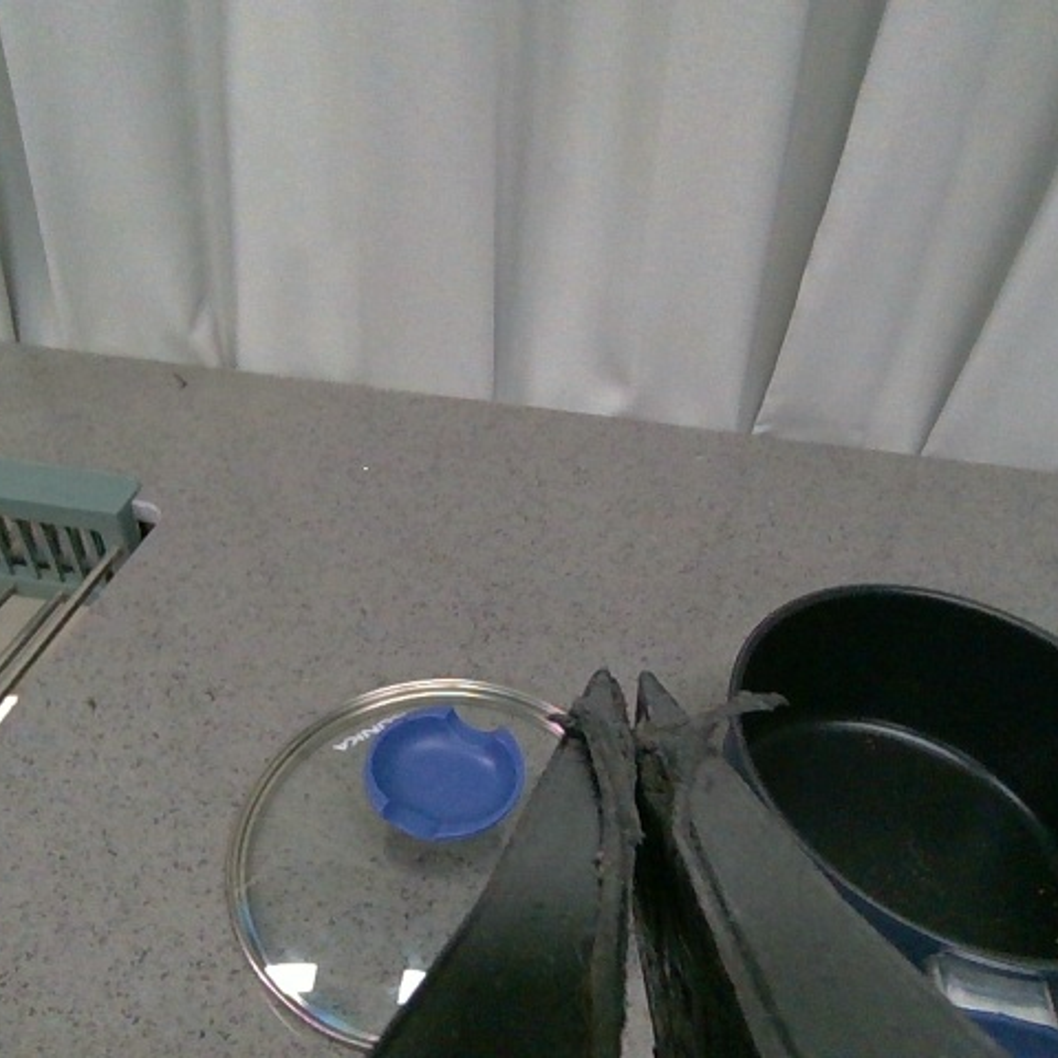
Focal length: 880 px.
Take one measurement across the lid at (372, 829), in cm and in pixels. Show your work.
True size: about 16.1 cm
Endpoints: (280, 1011), (449, 679)
Size in pixels = sqrt((449 - 280)^2 + (1011 - 679)^2) = 373 px
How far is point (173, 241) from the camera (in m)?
0.63
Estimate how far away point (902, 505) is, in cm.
59.1
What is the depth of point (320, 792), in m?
0.38
